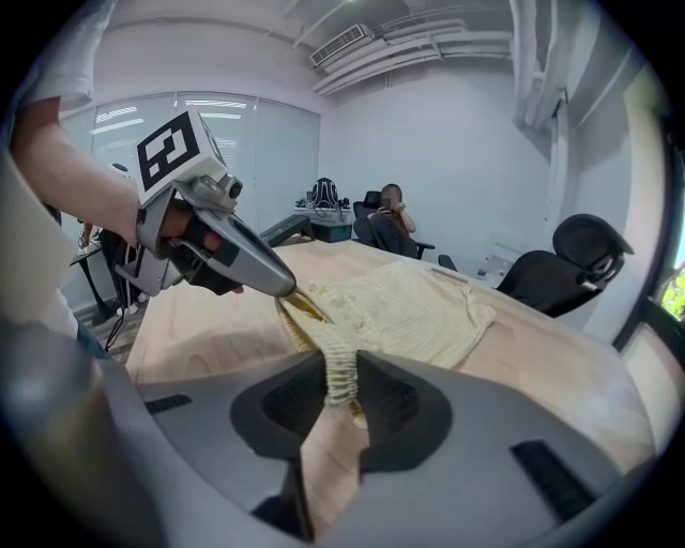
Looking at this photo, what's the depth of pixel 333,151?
about 2.250m
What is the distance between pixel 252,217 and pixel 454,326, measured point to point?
about 2.596m
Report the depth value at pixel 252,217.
about 2.143m
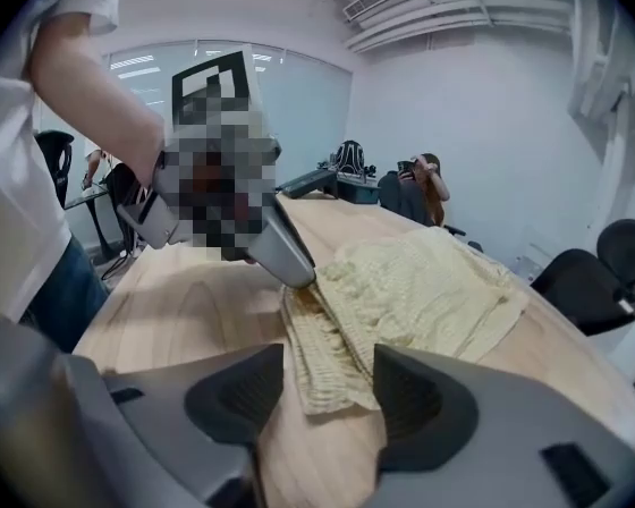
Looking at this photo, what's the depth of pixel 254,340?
about 0.121m
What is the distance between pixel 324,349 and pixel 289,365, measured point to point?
about 0.029m
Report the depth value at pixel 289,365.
about 0.111m
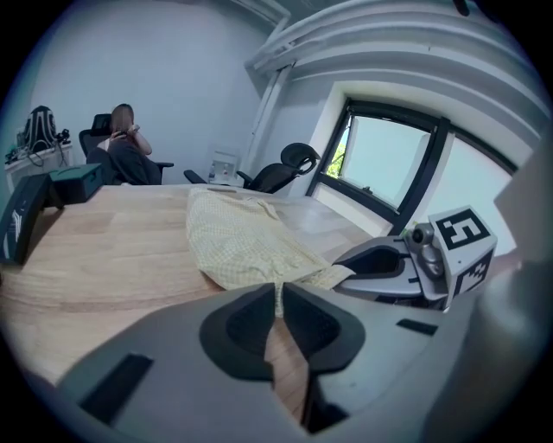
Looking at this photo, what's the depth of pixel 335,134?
about 1.095m
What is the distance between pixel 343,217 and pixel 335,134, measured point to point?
about 0.917m
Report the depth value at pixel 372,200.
about 0.938m
